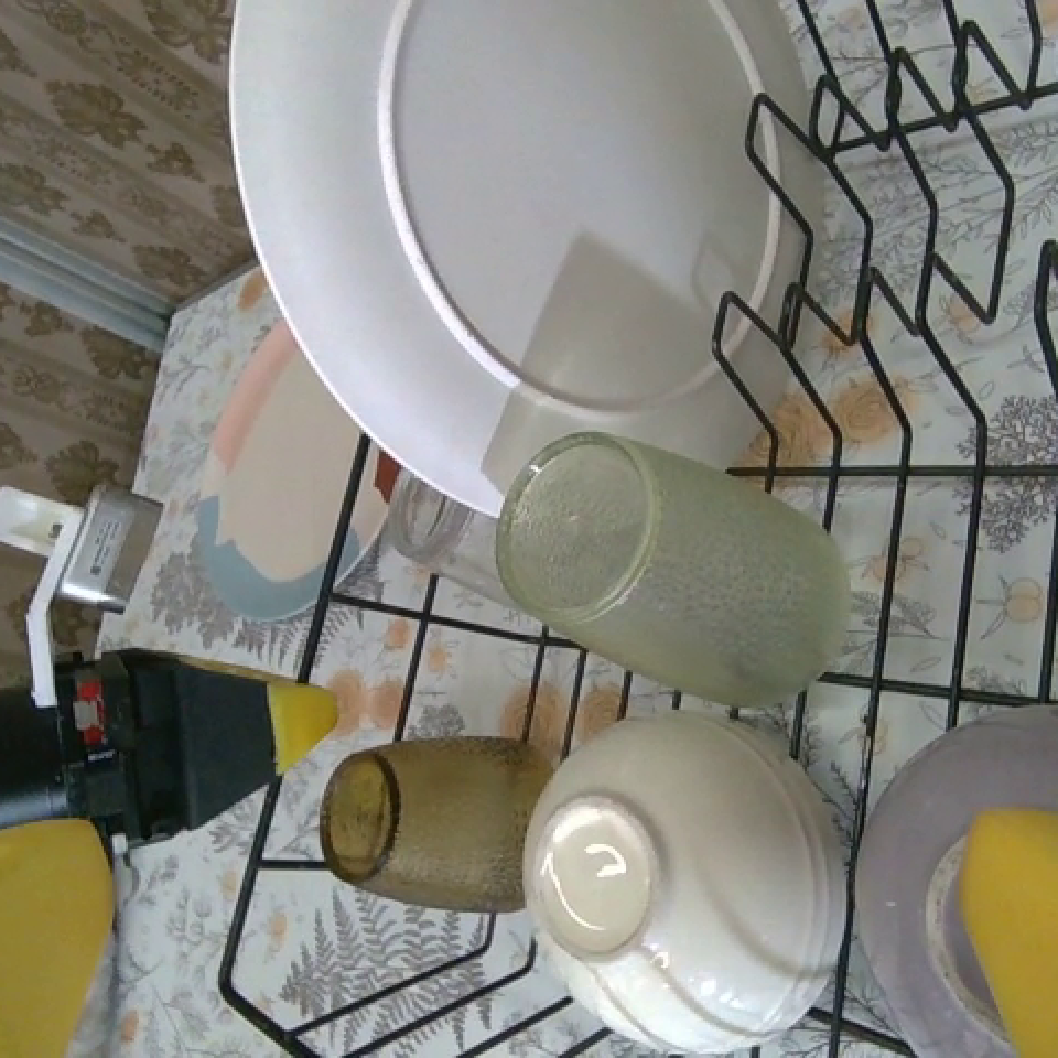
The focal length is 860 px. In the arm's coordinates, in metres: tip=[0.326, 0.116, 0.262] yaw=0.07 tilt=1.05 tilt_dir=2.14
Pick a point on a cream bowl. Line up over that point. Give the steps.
Cream bowl: at (682, 854)
Going straight down, the gripper lands at: (1044, 887)
Offset right in the image: about -0.078 m
Offset up in the image: about 0.012 m
Image right, in the arm's axes = (cos(yaw), sin(yaw)) = (cos(0.07), sin(0.07)) = (0.998, 0.070)
Image up, in the arm's axes = (-sin(yaw), cos(yaw)) = (-0.070, 0.998)
Move = offset right * image right + offset up * image up = -0.078 * (0.998, 0.070) + 0.012 * (-0.070, 0.998) = (-0.079, 0.007) m
New position = tip + move = (0.326, 0.116) + (-0.079, 0.007) = (0.247, 0.123) m
Length of the move = sqrt((-0.079)^2 + 0.007^2) = 0.079 m
Lined up before the move (within 0.02 m)? 0.079 >= 0.02, so no
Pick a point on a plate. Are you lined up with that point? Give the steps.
Plate: at (505, 221)
Going straight down, the gripper lands at: (1044, 887)
Offset right in the image: about -0.072 m
Offset up in the image: about 0.197 m
Image right, in the arm's axes = (cos(yaw), sin(yaw)) = (cos(0.07), sin(0.07)) = (0.998, 0.070)
Image up, in the arm's axes = (-sin(yaw), cos(yaw)) = (-0.070, 0.998)
Move = offset right * image right + offset up * image up = -0.072 * (0.998, 0.070) + 0.197 * (-0.070, 0.998) = (-0.086, 0.192) m
New position = tip + move = (0.326, 0.116) + (-0.086, 0.192) = (0.240, 0.308) m
Length of the move = sqrt((-0.086)^2 + 0.192^2) = 0.210 m
Lined up (within 0.02 m)? 0.210 >= 0.02, so no
